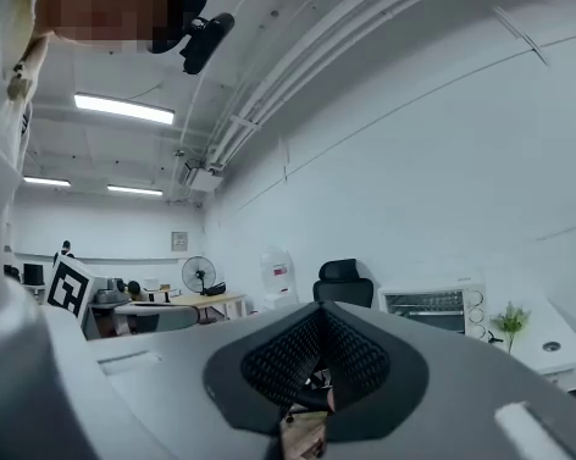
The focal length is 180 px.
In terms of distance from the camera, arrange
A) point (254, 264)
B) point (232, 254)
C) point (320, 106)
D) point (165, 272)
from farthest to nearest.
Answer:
1. point (165, 272)
2. point (232, 254)
3. point (254, 264)
4. point (320, 106)

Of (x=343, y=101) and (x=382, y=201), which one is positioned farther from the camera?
(x=343, y=101)

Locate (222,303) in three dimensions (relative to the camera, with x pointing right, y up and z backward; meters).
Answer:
(-0.943, -1.036, -2.561)

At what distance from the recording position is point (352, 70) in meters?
1.320

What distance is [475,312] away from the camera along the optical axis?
392 mm

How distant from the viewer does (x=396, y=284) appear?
717 mm

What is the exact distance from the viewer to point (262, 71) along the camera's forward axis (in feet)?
6.364

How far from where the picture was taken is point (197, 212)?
5.683 m

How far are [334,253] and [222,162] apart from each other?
7.666 feet

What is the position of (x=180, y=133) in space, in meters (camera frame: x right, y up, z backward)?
(-2.053, 1.695, -2.980)

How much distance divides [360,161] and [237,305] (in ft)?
9.723

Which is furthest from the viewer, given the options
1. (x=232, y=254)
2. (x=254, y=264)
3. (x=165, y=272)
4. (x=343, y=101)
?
(x=165, y=272)

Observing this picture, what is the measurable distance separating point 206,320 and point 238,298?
1.775m

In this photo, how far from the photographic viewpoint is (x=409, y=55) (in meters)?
0.857

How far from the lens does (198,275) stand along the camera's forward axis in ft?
13.464

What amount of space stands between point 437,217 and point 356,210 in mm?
603

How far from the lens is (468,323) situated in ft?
1.349

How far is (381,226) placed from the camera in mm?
1182

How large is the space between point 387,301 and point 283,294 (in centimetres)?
133.8

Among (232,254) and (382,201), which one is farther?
(232,254)

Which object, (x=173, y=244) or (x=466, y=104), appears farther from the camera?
(x=173, y=244)

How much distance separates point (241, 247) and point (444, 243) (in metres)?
2.919

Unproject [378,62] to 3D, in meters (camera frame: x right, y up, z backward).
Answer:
(0.724, 1.456, -1.083)
